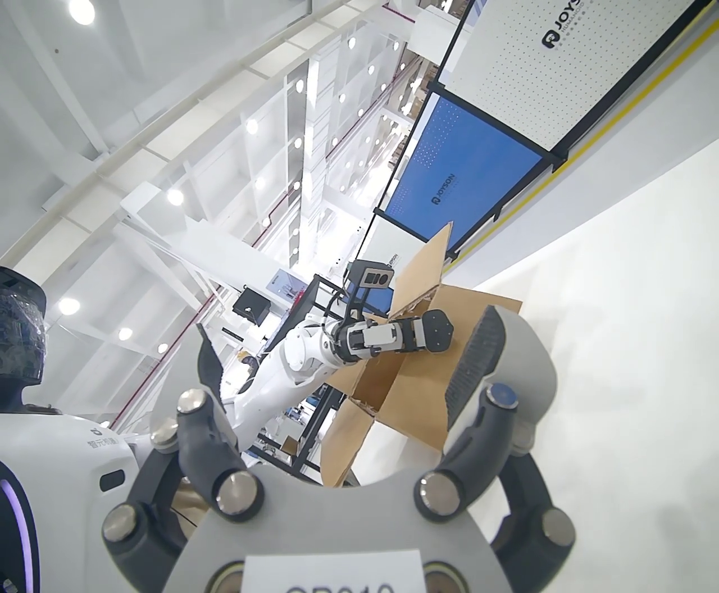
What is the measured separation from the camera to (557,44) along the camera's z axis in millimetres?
1512

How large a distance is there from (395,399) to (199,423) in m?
0.365

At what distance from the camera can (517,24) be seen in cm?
153.3

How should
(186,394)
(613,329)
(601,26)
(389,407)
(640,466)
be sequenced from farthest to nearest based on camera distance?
(601,26), (389,407), (613,329), (640,466), (186,394)

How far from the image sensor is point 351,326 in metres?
0.401

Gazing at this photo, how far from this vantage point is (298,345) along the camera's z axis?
0.467 metres

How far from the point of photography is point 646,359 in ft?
0.777

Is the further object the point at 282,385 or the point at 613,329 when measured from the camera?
the point at 282,385

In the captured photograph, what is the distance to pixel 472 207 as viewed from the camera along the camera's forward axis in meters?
2.705

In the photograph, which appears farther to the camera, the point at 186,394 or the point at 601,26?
the point at 601,26

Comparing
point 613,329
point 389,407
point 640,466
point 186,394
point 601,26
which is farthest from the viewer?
point 601,26

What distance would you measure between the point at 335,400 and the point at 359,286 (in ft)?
2.782

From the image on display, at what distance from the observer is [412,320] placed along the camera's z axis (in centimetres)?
39.3

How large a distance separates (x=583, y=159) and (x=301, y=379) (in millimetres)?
2284

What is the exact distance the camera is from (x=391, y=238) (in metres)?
3.500

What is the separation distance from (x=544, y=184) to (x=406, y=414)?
2.452 metres

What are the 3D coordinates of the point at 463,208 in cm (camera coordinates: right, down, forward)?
(112.2, -84.8, 275.9)

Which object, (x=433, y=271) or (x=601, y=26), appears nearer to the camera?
(x=433, y=271)

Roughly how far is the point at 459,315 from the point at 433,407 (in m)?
0.148

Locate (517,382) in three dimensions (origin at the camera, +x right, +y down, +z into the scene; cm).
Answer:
(4.6, 2.5, 7.5)

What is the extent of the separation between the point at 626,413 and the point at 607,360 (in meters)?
0.062

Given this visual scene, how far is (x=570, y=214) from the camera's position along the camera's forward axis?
1.543 m

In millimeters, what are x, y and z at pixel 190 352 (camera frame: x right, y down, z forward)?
(-61, 23, 101)
